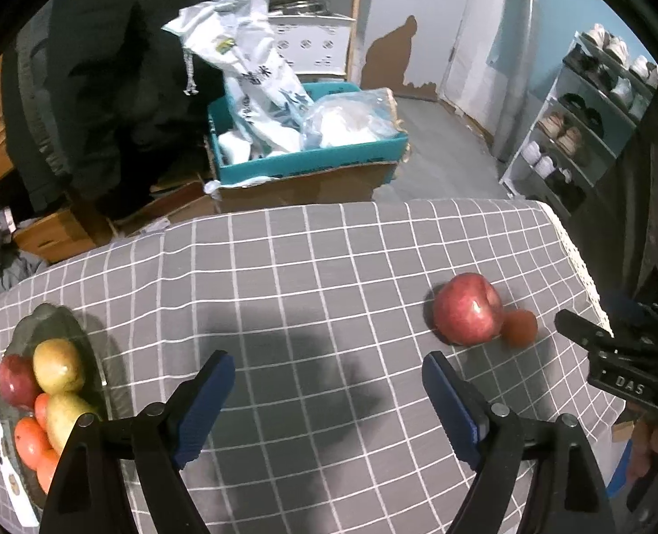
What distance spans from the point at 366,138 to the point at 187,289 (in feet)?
1.334

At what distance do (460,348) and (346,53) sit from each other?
678 mm

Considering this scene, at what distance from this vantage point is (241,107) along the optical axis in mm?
395

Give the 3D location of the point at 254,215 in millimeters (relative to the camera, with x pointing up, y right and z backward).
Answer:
(56, -80, -280)

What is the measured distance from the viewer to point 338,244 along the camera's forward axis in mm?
290

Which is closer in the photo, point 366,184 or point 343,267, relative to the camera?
point 343,267

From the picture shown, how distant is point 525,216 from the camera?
13.50 inches

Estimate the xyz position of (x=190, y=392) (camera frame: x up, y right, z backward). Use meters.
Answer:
(-0.041, -0.045, -0.074)

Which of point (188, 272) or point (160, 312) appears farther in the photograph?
point (188, 272)

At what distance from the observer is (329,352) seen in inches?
9.29

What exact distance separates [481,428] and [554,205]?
1257mm

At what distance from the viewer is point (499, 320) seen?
8.48 inches

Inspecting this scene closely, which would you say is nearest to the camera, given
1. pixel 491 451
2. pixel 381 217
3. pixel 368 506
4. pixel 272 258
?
pixel 491 451

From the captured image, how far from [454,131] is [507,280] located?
4.437ft

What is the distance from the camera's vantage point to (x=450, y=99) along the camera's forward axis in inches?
56.28

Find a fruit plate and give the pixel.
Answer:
[89,339]

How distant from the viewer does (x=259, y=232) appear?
277 millimetres

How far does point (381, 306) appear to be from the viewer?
0.269 metres
